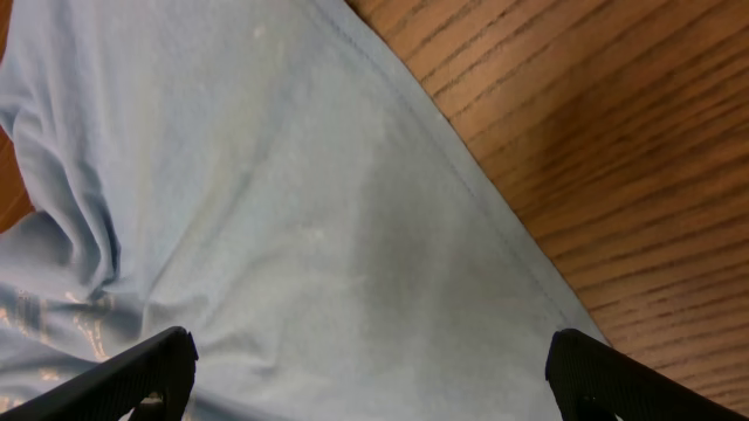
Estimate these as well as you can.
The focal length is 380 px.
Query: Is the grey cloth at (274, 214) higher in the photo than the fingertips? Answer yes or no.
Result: yes
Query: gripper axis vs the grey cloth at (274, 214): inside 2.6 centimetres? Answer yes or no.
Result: no
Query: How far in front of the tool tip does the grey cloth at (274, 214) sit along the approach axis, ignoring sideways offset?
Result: roughly 10.4 centimetres
